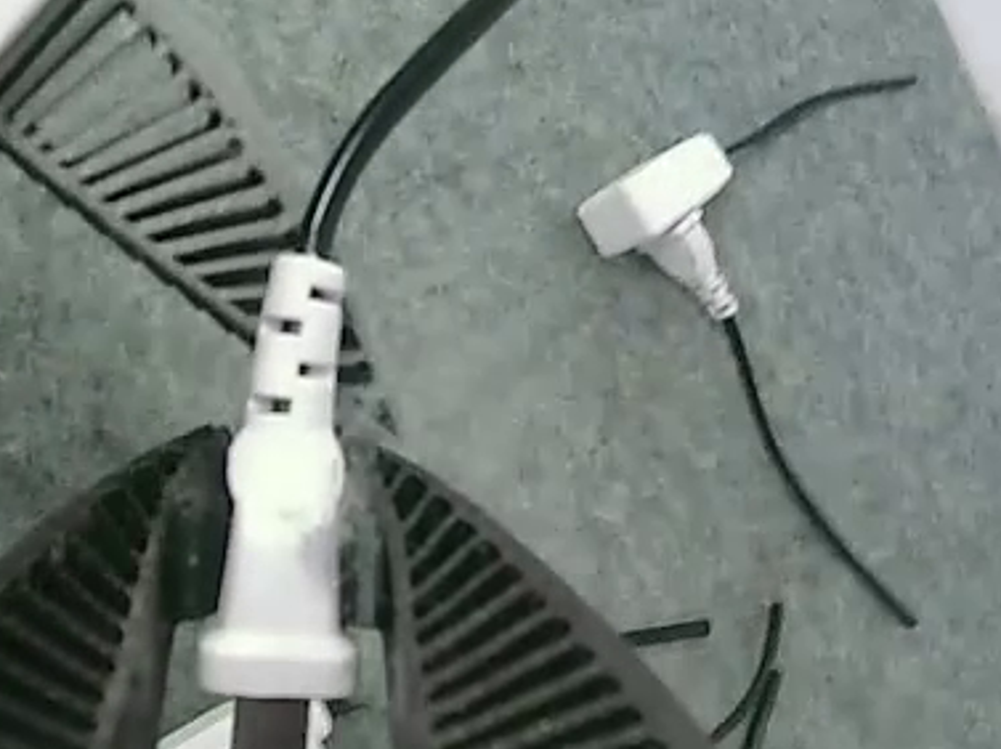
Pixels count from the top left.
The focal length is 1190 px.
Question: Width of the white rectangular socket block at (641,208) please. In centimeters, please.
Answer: 2.1 centimeters.

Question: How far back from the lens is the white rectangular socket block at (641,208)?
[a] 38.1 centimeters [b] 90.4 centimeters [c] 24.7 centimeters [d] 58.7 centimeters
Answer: a

